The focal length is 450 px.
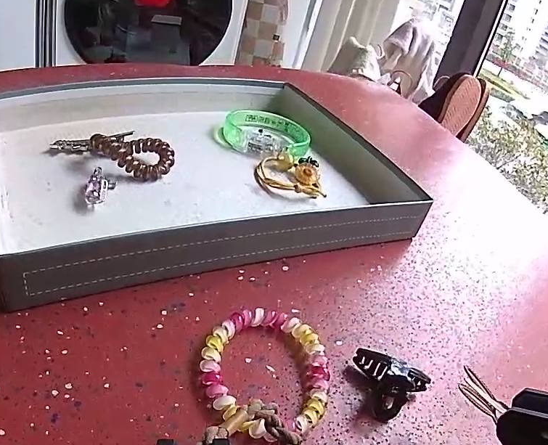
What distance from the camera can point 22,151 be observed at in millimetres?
301

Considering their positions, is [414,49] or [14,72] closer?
[14,72]

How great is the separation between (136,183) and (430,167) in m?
0.33

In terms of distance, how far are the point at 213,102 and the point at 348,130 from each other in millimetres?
128

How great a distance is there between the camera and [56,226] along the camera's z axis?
0.24 metres

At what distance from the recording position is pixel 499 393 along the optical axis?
0.24 metres

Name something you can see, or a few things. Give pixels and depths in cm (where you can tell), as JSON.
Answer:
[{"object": "grey tray", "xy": [190, 255], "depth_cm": 23.0}, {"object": "pink-and-yellow spiral hair tie", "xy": [263, 374]}]

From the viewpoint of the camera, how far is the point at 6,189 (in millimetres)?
259

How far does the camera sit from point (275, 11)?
56.78 inches

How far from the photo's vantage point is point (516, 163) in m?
4.42

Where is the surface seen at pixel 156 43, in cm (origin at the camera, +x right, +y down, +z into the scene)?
(-32.8, -56.4, 127.2)

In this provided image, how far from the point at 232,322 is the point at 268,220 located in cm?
6.0

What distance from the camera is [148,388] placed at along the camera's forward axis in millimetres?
178

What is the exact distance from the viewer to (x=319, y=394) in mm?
193

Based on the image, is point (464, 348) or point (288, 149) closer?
point (464, 348)

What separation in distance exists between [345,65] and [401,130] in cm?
59.8

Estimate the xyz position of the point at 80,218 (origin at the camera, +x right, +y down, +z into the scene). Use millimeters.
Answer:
(-114, -6, 252)

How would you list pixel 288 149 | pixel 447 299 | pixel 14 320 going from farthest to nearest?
1. pixel 288 149
2. pixel 447 299
3. pixel 14 320
